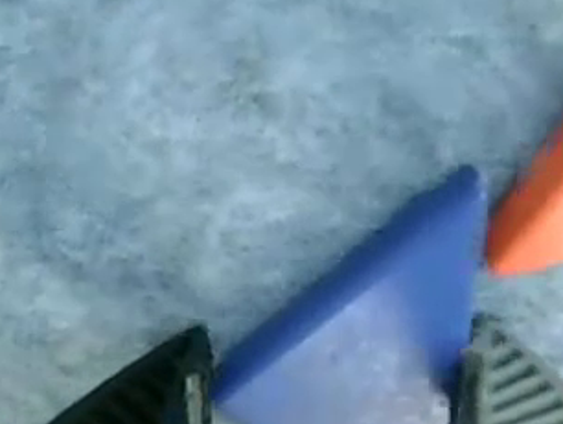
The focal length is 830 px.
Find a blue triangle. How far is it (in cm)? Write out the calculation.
Location: (344, 378)
Endpoints: (255, 332), (457, 361)
Apparent span = √((457 - 255)² + (361 - 332)²) = 204 px
Real span ≈ 2.6 cm
Distance from the camera = focal length · real span / apparent span = 830 · 2.6 / 204 = 10.6 cm
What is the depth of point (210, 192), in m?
0.10
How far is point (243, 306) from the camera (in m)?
0.11
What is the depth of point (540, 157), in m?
0.10
